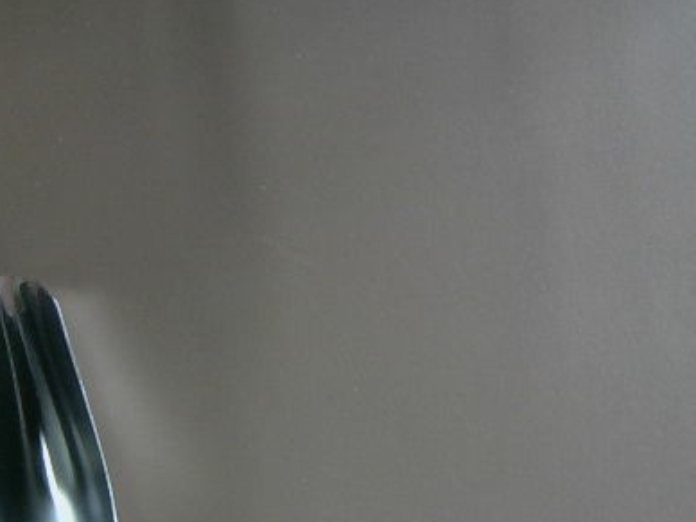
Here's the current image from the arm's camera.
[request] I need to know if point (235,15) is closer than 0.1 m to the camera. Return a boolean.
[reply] false
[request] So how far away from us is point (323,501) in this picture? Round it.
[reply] ~0.32 m
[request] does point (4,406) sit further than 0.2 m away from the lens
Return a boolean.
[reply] true
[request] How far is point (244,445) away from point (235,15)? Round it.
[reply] ~0.16 m
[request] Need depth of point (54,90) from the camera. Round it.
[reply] ~0.32 m
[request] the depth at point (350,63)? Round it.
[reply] ~0.32 m
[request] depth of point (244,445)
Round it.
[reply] ~0.32 m
